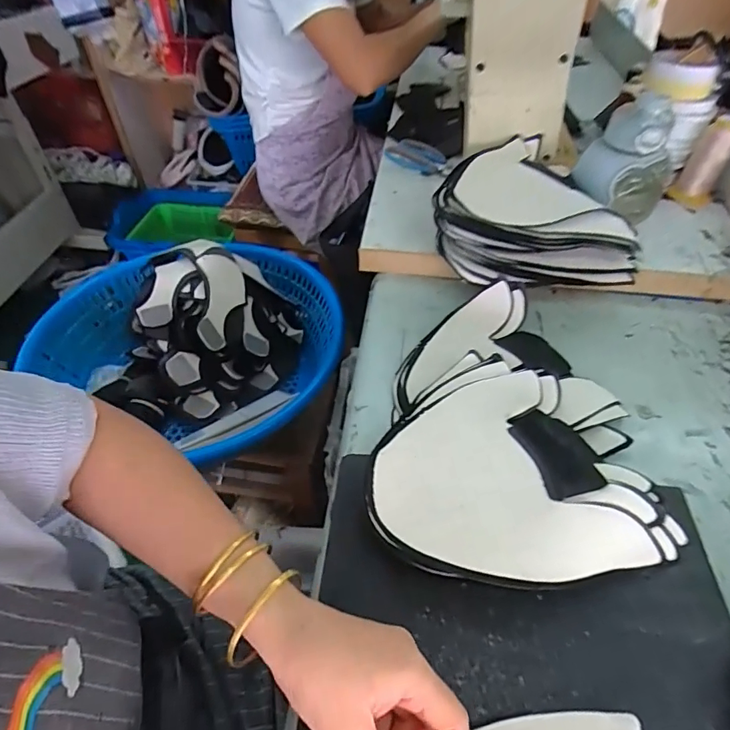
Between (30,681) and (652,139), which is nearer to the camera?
(30,681)

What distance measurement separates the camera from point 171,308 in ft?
2.660

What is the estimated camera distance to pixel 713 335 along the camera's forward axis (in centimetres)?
58.7

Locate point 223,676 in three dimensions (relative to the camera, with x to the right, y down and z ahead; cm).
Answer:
(-11.7, 25.7, 37.9)

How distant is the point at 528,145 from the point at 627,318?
295 mm

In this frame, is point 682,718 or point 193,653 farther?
point 193,653

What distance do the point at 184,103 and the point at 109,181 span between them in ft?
1.749

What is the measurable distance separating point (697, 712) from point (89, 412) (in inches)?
17.32

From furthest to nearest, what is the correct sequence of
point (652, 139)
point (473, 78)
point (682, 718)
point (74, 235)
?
point (74, 235), point (473, 78), point (652, 139), point (682, 718)

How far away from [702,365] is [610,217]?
0.682ft

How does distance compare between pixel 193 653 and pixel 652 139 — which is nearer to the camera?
pixel 193 653

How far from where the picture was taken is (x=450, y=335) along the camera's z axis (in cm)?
54.1

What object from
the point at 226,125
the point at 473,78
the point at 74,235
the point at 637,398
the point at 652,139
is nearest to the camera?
the point at 637,398

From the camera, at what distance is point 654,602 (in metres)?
0.339

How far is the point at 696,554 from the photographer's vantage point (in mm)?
360

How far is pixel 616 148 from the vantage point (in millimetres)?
588

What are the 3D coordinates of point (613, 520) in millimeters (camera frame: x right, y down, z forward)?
(191, 120, 354)

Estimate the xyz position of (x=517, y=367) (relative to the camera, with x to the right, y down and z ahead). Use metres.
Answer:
(0.163, 0.003, 0.492)

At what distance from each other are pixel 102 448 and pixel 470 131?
65.8 cm

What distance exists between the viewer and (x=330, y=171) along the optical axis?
42.72 inches

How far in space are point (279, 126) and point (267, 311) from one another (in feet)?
1.583

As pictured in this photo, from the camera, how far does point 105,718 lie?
0.744 feet

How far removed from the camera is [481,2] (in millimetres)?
556
